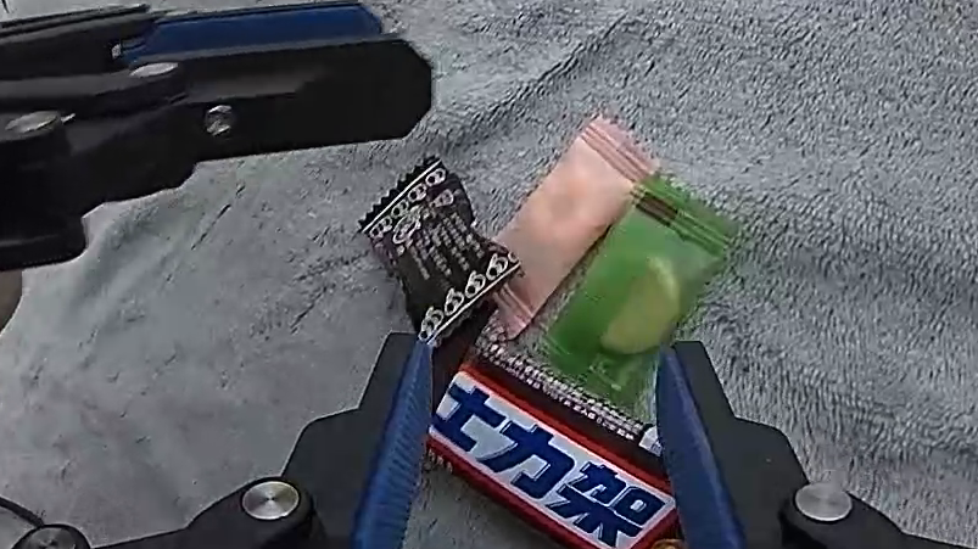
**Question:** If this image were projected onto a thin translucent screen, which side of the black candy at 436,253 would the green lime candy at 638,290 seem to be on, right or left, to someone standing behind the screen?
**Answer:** left

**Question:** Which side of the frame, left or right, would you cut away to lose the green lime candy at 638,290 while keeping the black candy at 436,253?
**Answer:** right

